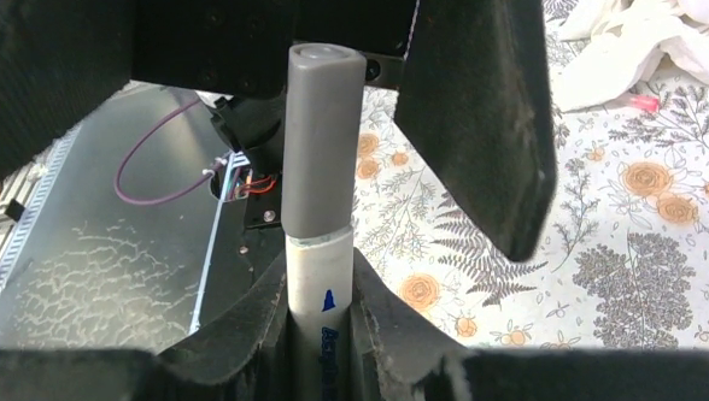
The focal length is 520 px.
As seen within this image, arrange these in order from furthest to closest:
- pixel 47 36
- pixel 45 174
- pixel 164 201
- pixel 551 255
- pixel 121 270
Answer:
pixel 45 174, pixel 164 201, pixel 121 270, pixel 551 255, pixel 47 36

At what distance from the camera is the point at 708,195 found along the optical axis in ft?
1.552

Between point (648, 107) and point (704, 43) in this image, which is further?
point (648, 107)

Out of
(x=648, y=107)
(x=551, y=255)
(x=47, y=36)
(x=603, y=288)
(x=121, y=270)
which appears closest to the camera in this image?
(x=47, y=36)

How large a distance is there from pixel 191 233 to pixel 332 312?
0.585 meters

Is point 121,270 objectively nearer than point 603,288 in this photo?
No

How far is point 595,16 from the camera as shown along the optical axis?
60.3 cm

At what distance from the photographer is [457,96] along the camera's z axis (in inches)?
3.80

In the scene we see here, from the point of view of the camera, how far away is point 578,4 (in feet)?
2.055

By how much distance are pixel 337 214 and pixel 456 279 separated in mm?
428

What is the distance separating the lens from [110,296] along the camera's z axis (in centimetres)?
62.8

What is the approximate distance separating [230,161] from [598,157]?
44.7cm

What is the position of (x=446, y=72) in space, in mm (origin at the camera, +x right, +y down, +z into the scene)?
(18, -25, 104)

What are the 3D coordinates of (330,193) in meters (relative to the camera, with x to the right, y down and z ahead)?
(-0.004, -0.001, 0.088)

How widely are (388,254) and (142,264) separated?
0.319 metres

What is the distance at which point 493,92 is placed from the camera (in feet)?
0.265

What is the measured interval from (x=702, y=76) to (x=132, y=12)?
0.571m

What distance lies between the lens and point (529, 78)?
0.247 ft

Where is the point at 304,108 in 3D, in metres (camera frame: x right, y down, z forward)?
(-0.008, -0.014, 0.081)

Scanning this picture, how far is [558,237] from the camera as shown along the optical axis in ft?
1.619

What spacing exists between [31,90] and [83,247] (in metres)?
0.721

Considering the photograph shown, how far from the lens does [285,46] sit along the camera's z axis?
0.453 ft

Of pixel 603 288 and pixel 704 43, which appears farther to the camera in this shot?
pixel 704 43
